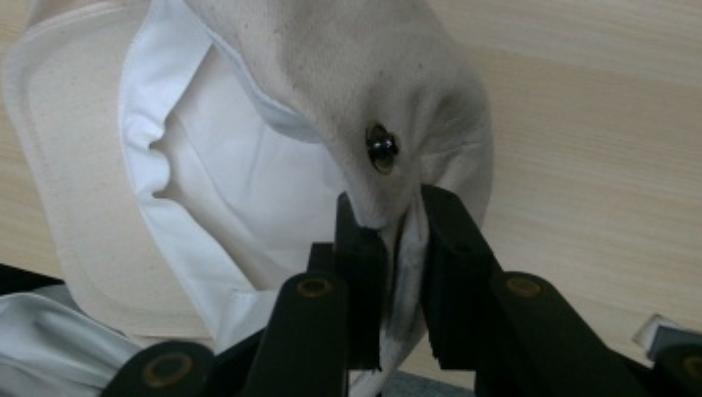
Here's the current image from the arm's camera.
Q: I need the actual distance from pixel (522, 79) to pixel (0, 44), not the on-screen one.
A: 303 mm
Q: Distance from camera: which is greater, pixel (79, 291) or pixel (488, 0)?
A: pixel (79, 291)
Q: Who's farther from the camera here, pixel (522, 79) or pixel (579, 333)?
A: pixel (522, 79)
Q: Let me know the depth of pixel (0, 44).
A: 258 mm
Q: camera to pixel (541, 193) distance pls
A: 225 mm
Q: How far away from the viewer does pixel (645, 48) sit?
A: 202 mm
